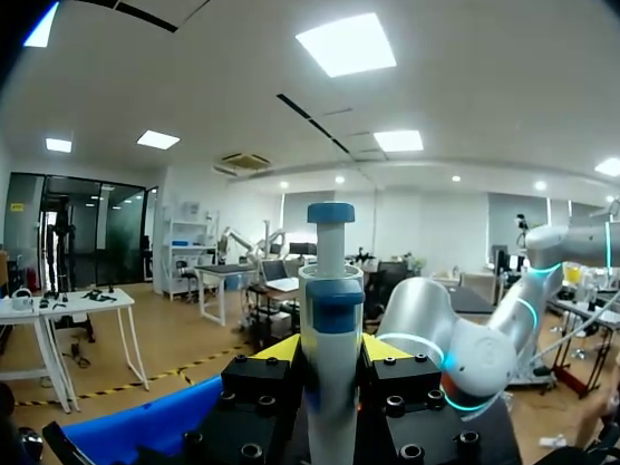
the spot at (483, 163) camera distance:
283 cm
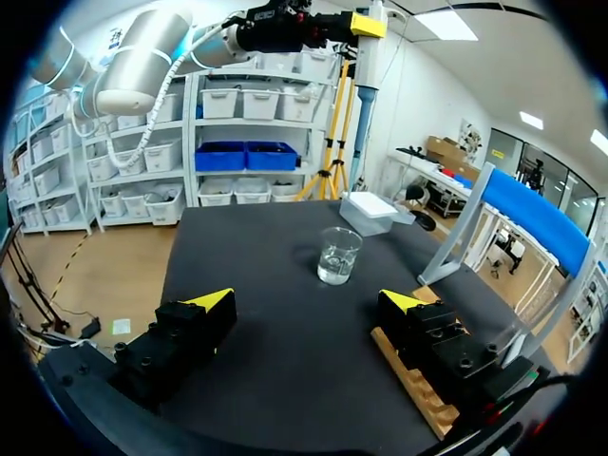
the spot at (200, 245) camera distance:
37 cm
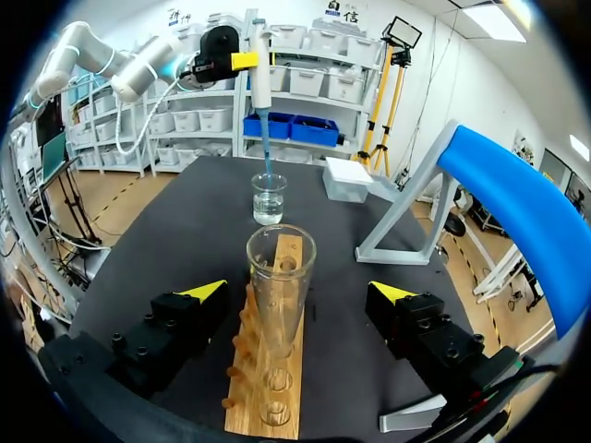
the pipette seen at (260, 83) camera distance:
22 cm
